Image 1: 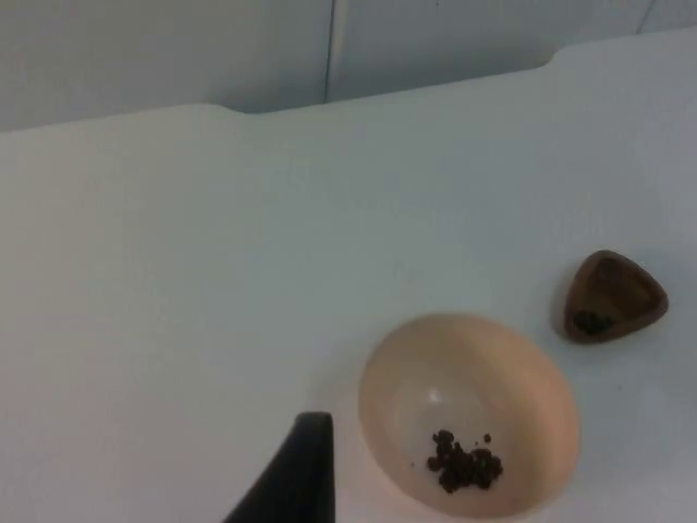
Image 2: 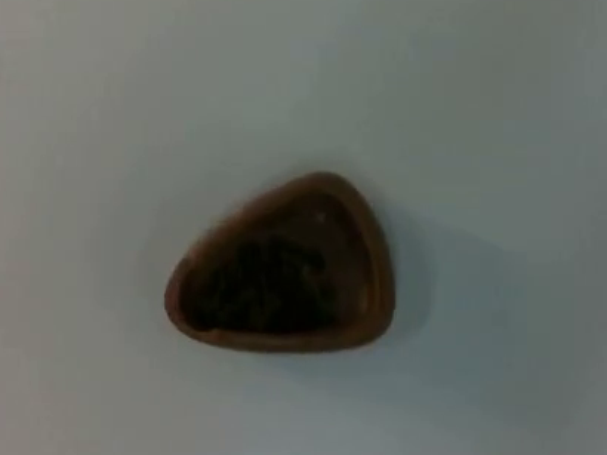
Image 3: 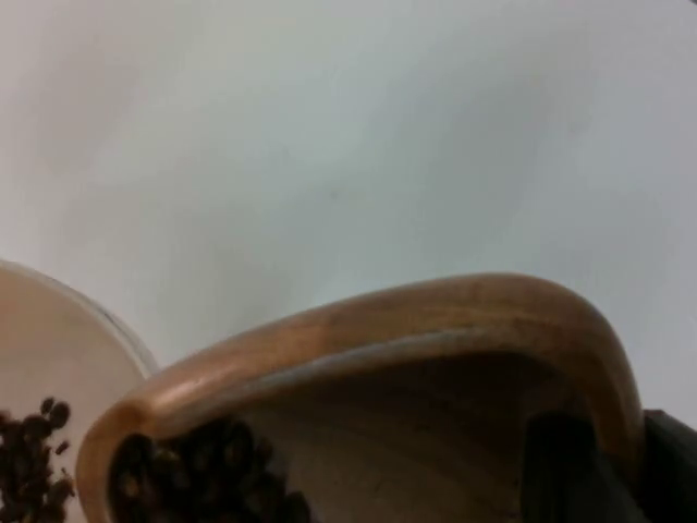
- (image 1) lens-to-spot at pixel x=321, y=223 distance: 23.3 inches
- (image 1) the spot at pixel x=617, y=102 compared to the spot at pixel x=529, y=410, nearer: the spot at pixel x=529, y=410
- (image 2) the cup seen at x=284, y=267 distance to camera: 14.8 inches
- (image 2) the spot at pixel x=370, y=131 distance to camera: 16.0 inches
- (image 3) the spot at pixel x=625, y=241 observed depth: 15.2 inches
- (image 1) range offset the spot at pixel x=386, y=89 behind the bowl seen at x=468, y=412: 9.9 inches
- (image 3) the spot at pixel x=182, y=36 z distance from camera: 16.1 inches
